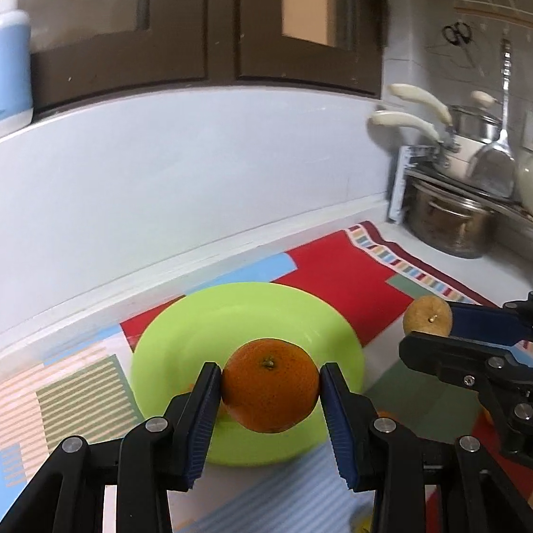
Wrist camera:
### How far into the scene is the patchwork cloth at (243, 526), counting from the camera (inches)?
6.2 inches

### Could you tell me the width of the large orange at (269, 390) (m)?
0.037 meters

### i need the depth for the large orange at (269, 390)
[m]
0.101 meters

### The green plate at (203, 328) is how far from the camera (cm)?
30.4 centimeters

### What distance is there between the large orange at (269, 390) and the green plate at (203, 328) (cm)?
21.5 centimeters

